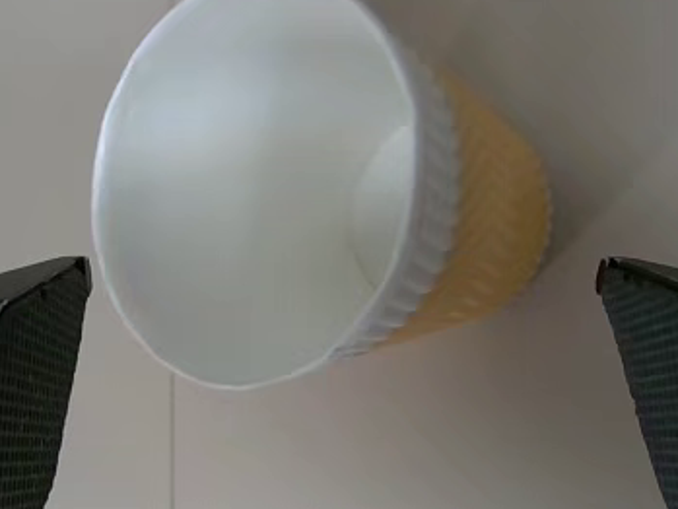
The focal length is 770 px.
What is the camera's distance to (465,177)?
0.143m

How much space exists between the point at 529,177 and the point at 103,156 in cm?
9.7

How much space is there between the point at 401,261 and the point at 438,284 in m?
0.022

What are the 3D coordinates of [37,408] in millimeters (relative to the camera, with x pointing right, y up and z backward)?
(-32, -17, -80)

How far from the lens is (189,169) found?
0.172 metres

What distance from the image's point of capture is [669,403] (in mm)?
92

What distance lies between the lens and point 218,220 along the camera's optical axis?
0.177 meters

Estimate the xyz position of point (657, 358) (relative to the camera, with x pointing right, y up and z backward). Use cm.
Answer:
(3.7, -1.2, -9.5)

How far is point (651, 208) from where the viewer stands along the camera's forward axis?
0.188 m

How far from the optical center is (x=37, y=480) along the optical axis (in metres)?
0.080

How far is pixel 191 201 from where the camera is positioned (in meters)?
0.173

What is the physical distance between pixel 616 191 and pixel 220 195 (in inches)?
3.78

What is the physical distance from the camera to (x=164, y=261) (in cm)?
16.5

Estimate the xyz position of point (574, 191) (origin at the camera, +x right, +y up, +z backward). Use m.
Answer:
(0.058, 0.016, -0.197)

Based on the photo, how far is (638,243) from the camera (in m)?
0.189

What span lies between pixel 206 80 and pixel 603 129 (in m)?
0.099
